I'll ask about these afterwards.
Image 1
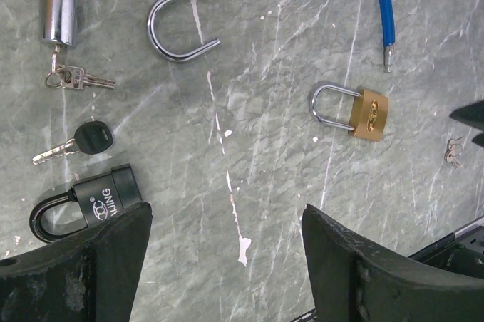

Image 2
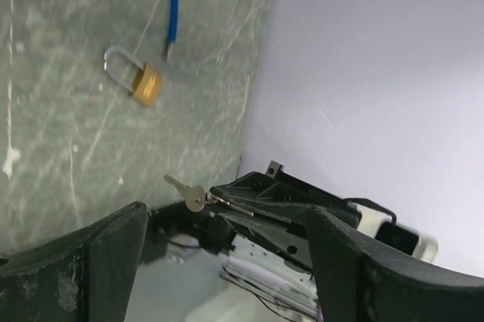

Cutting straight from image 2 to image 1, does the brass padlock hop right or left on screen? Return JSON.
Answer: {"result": "right"}
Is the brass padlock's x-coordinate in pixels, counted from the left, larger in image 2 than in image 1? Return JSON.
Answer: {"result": "no"}
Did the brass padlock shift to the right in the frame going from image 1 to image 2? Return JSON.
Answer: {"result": "no"}
